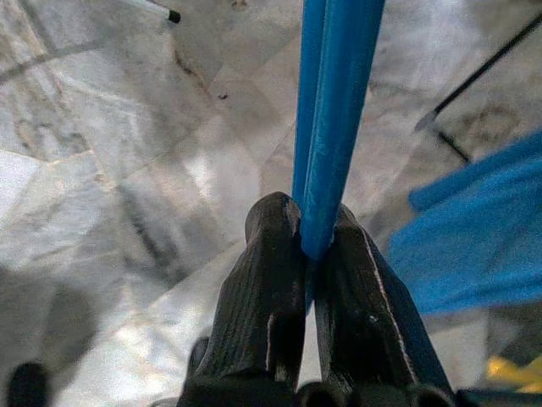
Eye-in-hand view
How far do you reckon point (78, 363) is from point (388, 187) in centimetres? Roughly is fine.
79 cm.
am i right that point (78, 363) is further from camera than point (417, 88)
No.
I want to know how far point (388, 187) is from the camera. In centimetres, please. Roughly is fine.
89 cm.
